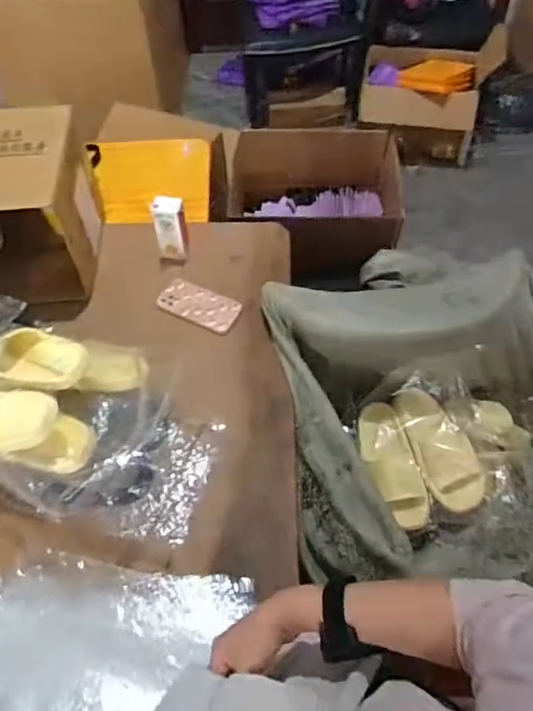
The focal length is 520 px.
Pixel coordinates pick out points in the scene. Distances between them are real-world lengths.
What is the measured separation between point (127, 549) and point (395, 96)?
1.657 m

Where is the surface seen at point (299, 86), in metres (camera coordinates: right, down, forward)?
(0.131, -1.062, 2.050)

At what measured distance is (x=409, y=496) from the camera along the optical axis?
876 mm

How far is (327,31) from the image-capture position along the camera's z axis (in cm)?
186.4

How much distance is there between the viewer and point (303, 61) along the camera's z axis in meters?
1.973

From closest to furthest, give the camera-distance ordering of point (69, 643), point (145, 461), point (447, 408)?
point (69, 643), point (145, 461), point (447, 408)

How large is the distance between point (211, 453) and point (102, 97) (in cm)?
164.7

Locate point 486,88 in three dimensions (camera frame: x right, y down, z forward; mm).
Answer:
(862, -1044, 2027)

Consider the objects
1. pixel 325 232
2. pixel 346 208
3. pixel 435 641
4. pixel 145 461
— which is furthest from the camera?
pixel 346 208

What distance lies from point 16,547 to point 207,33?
244.6cm

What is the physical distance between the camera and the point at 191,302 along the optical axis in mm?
979

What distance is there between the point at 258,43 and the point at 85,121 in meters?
0.715

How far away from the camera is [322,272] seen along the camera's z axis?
4.685 ft

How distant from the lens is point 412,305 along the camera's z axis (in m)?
0.924

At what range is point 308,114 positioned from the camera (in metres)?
2.102

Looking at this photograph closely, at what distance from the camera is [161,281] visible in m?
1.109

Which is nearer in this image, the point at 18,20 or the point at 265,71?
the point at 18,20

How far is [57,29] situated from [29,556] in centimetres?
180.1

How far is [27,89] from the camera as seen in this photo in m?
1.933

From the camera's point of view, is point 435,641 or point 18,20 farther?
point 18,20

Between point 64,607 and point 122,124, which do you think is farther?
point 122,124

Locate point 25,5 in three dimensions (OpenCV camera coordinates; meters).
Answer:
(-0.815, -1.183, 1.751)

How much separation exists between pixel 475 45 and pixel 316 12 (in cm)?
78.1
